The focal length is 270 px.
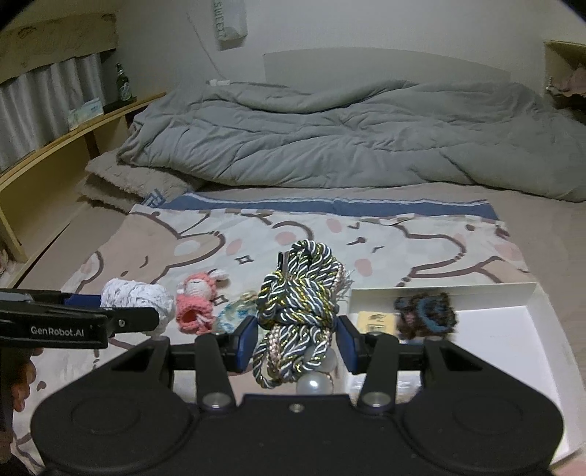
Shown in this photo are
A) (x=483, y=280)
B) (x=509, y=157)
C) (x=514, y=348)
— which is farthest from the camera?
(x=509, y=157)

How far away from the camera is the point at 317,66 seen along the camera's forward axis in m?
0.971

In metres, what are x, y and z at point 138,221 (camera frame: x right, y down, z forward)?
(-0.425, -0.087, 0.629)

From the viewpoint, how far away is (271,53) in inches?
38.04

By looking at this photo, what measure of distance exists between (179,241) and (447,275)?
556mm

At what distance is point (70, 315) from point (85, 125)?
1095mm

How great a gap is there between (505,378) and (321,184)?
722 mm

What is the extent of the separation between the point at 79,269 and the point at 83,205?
0.479 metres

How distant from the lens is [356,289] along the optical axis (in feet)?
1.199

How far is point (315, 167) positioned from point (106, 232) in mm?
657

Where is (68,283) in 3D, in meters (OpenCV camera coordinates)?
(-0.544, 0.069, 0.468)

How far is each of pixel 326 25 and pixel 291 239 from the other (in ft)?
3.287

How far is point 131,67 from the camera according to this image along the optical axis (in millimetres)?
1031

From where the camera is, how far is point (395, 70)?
0.906m

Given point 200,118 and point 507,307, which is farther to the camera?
point 200,118

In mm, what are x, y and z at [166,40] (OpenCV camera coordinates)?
(-673, -1080, 933)

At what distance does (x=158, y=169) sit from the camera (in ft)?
2.446

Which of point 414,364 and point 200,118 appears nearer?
point 414,364

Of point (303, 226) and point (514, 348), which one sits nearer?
point (514, 348)

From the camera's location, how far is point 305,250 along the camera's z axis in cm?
15.4

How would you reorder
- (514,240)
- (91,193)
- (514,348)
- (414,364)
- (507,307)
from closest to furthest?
(414,364) < (514,348) < (507,307) < (514,240) < (91,193)

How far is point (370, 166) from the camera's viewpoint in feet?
2.306

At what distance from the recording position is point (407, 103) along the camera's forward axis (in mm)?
824
